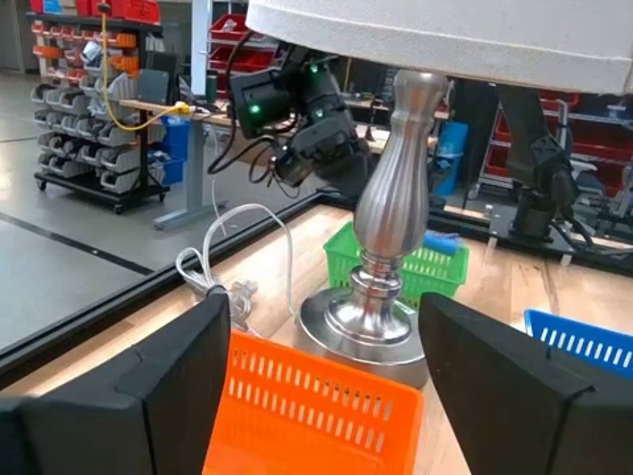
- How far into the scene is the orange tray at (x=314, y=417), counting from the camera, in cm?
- 29.7cm
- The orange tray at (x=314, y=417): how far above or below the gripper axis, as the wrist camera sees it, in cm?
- 16.1cm down
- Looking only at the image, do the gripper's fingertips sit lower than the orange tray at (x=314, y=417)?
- no
